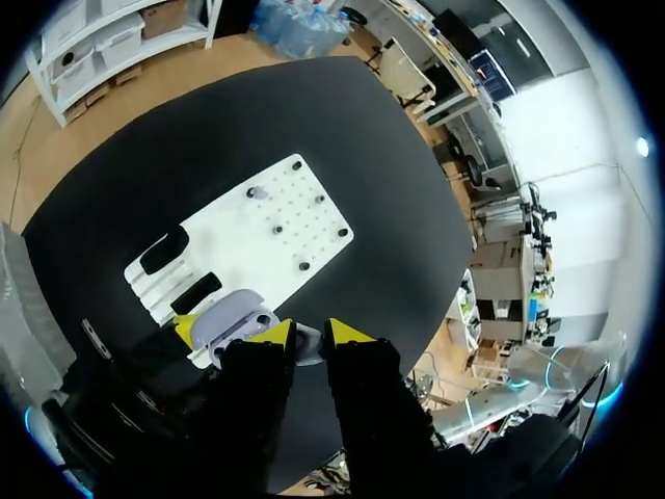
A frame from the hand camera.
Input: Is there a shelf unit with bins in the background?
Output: Yes, there is.
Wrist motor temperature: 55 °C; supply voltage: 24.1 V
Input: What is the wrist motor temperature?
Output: 55 °C
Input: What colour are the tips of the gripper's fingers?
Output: Yellow
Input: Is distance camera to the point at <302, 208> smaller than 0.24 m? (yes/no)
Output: No.
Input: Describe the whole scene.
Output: A gripper with yellow-tipped fingers reaches over a dark table that holds a flat white panel with black pegs and a pale lavender case. Around the table is a cluttered room with a light wood-coloured floor, white shelves with bins, large water bottles and a chair. A robot arm with glowing blue rings is visible to one side.
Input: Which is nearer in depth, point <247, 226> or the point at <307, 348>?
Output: The point at <307, 348>.
